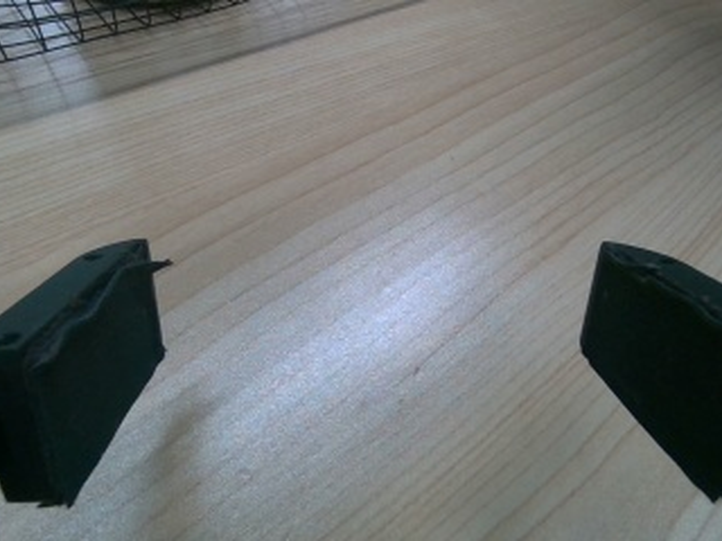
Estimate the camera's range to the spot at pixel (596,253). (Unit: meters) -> 0.163 meters
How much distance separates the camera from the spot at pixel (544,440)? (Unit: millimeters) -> 125 millimeters
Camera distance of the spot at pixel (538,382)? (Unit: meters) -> 0.134 meters
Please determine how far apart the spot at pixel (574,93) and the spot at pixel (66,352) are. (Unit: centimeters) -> 21.7 centimeters
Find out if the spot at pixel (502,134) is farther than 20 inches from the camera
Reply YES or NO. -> NO
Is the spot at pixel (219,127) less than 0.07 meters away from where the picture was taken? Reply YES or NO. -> NO
